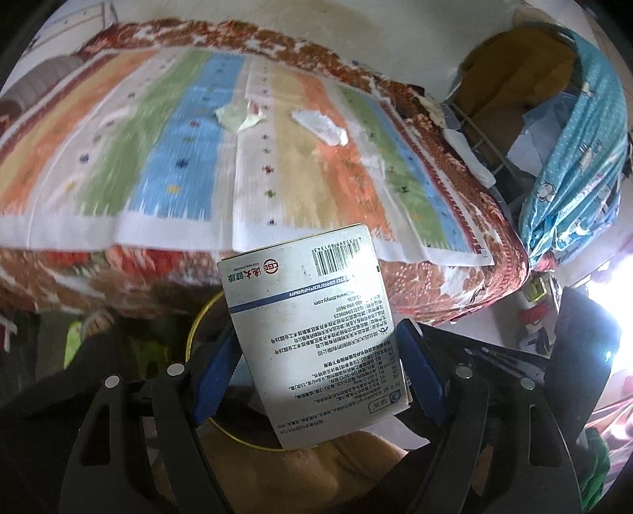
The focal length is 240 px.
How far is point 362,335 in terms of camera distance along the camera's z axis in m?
0.106

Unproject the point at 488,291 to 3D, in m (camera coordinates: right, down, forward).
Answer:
(0.516, 0.092, 0.614)

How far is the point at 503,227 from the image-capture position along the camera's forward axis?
72.5 cm

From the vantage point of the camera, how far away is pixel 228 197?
1.032 feet

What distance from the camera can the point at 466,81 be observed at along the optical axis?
97.5cm

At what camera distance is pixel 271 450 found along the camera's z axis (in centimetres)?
23.2

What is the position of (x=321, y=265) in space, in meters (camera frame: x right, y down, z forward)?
(0.001, 0.002, 0.105)

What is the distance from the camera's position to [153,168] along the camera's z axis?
28.0 cm

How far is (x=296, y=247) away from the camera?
0.342 ft

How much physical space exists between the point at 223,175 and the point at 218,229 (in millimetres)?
100

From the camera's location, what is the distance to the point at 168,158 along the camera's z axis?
11.87 inches

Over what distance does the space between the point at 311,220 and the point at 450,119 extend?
1.323m

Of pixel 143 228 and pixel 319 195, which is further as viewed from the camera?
pixel 319 195

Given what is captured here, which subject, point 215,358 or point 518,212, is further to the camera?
point 518,212

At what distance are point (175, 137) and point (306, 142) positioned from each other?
26.9 cm

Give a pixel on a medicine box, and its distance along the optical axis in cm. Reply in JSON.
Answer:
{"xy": [313, 332], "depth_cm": 10.2}

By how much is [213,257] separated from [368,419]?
0.838 feet

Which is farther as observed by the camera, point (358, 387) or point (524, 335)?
point (524, 335)
